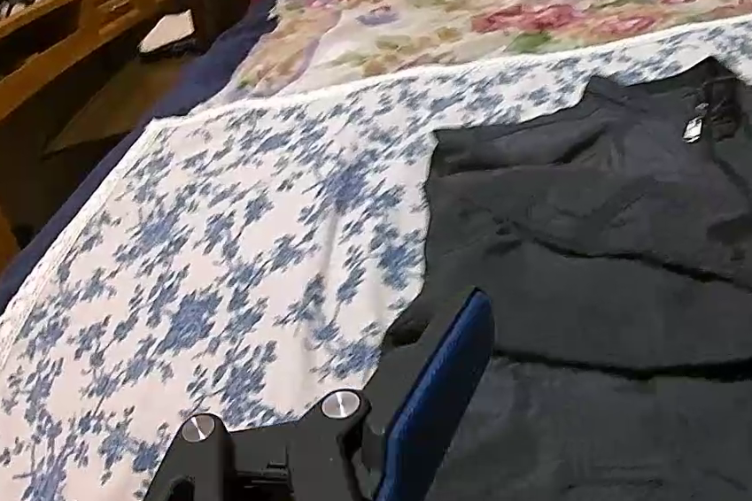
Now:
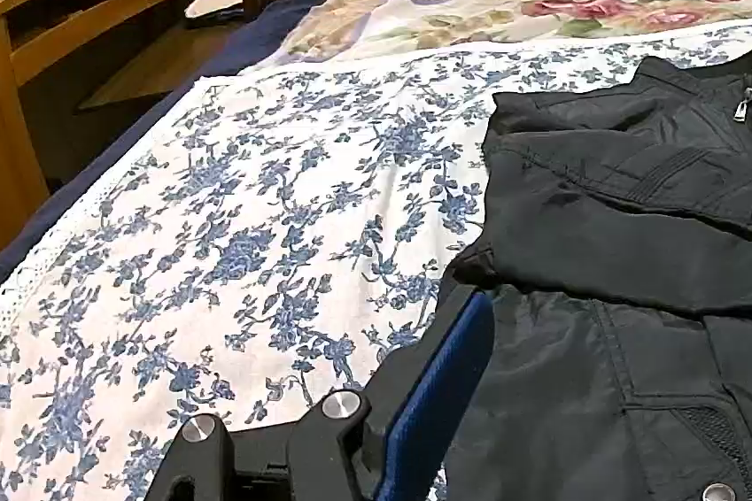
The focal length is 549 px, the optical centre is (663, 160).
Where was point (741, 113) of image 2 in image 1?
[693, 132]
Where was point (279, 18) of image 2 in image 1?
[231, 47]
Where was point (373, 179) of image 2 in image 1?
[314, 231]
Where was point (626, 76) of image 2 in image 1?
[574, 96]
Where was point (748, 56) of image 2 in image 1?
[700, 66]
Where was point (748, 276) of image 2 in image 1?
[701, 324]
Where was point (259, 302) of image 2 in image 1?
[210, 373]
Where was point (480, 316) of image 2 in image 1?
on the gripper
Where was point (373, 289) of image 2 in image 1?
[316, 357]
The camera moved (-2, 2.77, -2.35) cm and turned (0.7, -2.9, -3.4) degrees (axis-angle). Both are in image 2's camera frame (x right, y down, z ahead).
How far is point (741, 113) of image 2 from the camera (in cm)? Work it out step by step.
Same point in image 1: (693, 132)
Lens distortion: small
Corrected for the turn = (693, 132) rotated by (-0.7, 2.9, 3.4) degrees = (722, 141)
Shift in y = 141 - 113 = 28 px
Pixels from centre = 141 - 160 = -19 px
Depth = (focal length × move down - pixels from centre × move ahead) / shift = (549 × 2.77 - (-19) × (-2.35)) / 28 = (1520.73 - 44.65) / 28 = 1476.08 / 28 = 52.7 cm
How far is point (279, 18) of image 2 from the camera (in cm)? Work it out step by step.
Same point in image 1: (231, 47)
Lens distortion: too large to triangulate
Estimated depth ≈ 83.7 cm
